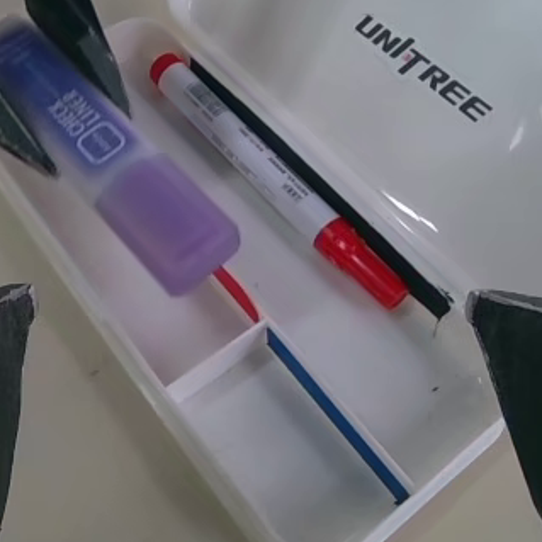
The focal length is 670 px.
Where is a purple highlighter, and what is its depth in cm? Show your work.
Location: (148, 201)
Edge pixels: (68, 182), (130, 123)
Apparent span = sqrt((130 - 68)**2 + (182 - 123)**2) = 86 px
True span ~ 2.5 cm
Depth = focal length * true span / apparent span = 670 * 2.5 / 86 = 19.5 cm
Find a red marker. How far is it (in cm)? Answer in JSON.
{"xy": [272, 179], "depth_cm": 23.1}
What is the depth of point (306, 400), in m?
0.199
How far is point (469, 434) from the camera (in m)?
0.192
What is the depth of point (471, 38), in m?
0.203
